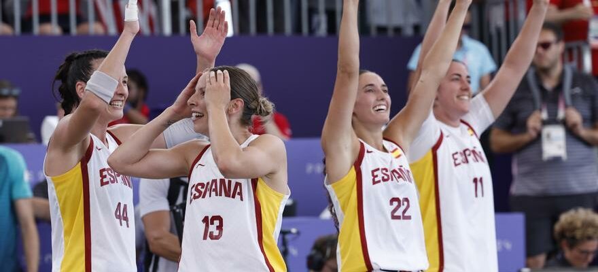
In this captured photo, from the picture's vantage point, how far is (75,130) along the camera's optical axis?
9937 millimetres

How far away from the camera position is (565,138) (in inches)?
741

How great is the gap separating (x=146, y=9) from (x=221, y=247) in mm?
11701

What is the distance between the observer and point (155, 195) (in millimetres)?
12570

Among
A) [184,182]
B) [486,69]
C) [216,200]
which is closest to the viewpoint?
[216,200]

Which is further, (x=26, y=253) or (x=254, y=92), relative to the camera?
(x=26, y=253)

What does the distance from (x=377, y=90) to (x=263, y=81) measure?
381 inches

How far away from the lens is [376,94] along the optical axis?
1181 centimetres

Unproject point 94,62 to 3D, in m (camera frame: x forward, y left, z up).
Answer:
(10.60, 0.96, 0.34)

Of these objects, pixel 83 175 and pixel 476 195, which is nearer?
pixel 83 175

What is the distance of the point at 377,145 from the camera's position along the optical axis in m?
11.8

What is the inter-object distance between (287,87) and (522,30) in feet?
26.6

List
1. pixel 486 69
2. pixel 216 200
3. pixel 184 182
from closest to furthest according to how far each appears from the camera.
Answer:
1. pixel 216 200
2. pixel 184 182
3. pixel 486 69

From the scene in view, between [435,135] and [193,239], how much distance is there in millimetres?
3330

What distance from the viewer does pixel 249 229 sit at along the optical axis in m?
9.66

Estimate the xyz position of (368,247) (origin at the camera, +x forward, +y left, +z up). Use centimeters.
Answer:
(1107, -34, -55)

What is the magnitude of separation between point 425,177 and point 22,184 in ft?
10.2

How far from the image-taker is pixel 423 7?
73.0 feet

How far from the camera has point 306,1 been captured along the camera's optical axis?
71.4ft

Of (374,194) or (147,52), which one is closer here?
(374,194)

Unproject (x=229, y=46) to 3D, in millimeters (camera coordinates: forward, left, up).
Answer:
(21062, 648, 832)

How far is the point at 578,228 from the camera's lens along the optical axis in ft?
55.5

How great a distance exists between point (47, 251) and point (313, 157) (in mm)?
3487
